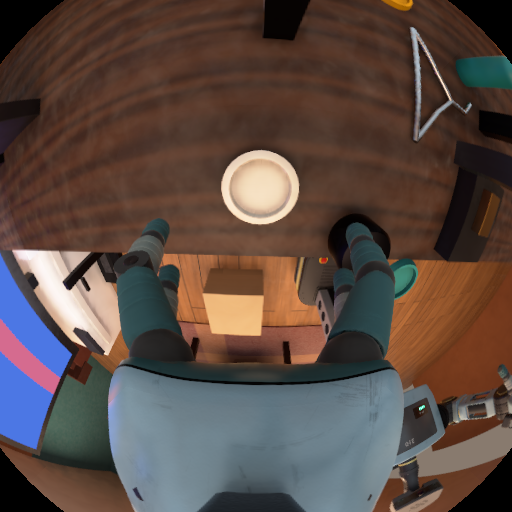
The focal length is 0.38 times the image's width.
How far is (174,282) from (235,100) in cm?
22.0

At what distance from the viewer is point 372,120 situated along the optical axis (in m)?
0.184

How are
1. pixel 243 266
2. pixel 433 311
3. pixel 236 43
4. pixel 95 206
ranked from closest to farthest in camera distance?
pixel 236 43 → pixel 95 206 → pixel 243 266 → pixel 433 311

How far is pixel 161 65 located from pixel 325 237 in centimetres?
35.5

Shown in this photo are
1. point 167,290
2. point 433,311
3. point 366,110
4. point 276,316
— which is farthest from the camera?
point 433,311

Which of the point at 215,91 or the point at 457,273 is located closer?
the point at 215,91

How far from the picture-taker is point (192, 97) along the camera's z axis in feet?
0.580

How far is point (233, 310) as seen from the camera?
1.166 meters

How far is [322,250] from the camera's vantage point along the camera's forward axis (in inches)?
11.83

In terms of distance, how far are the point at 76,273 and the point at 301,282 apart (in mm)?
1338

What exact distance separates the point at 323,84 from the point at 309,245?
0.239 meters

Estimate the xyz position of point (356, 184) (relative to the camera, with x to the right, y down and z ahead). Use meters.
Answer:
(0.145, -0.103, 0.238)

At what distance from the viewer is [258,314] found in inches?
46.62

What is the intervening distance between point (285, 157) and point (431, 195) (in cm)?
27.9

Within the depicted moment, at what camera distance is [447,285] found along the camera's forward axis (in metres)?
1.443

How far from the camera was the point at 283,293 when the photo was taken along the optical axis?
56.03 inches

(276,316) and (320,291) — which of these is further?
(276,316)

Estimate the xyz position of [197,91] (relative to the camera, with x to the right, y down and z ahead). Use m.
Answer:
(-0.074, -0.207, 0.172)

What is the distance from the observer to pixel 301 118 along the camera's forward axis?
194 mm

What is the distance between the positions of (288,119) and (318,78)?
7.5 centimetres

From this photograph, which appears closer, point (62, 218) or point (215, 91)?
point (215, 91)

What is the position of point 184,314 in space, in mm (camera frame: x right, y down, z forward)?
(-639, 523, 1590)

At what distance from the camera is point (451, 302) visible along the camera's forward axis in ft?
5.368
